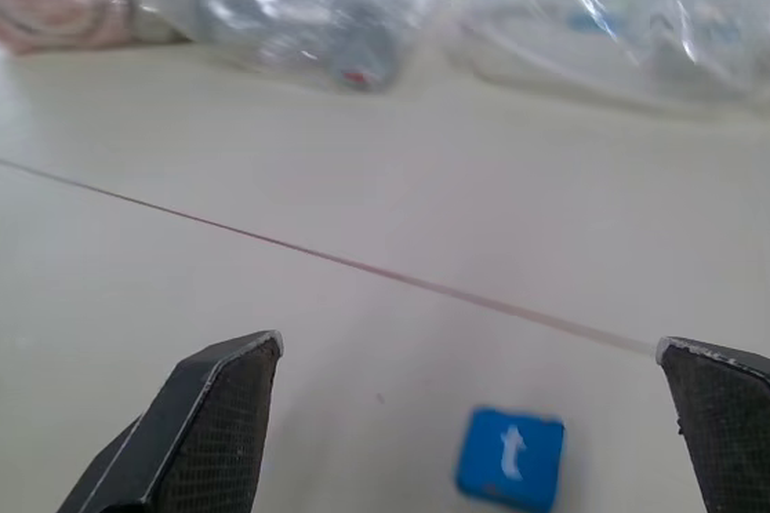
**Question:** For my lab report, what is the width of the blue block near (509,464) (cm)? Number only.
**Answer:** 2.7

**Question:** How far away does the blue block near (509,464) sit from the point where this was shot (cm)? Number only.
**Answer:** 15.6

